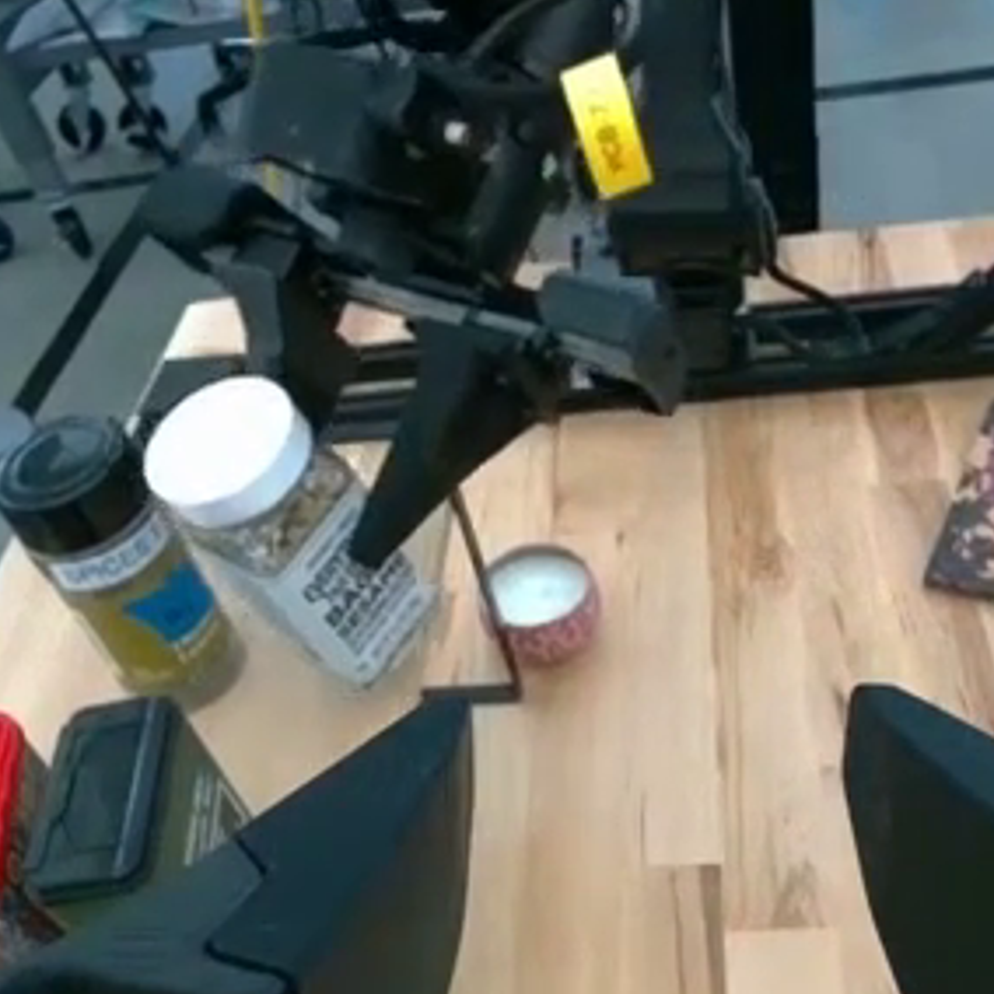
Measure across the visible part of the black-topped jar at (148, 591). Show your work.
True size ≈ 10.8 cm
Edge pixels: (35, 435), (220, 690)
Size in the image = √((220 − 35)² + (690 − 435)²) = 315 px
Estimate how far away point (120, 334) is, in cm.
236.9
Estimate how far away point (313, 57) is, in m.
0.302
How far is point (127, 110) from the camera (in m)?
2.960
